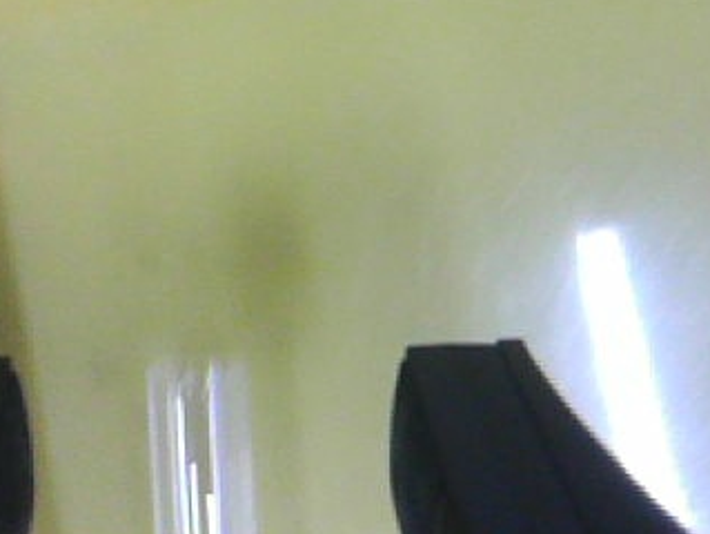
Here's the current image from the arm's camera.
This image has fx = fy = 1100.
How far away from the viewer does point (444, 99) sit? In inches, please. 7.0 in
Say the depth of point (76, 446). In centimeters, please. 18.0 cm
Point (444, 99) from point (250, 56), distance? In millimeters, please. 32 mm
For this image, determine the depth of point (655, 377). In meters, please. 0.187 m
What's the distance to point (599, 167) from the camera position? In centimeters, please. 18.1 cm
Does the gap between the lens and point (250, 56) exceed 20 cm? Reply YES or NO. NO
